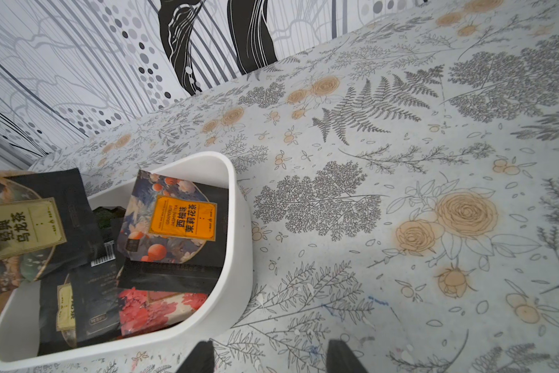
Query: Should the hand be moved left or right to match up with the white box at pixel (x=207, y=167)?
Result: I'd say left.
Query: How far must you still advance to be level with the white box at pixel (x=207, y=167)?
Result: 17.9 centimetres or so.
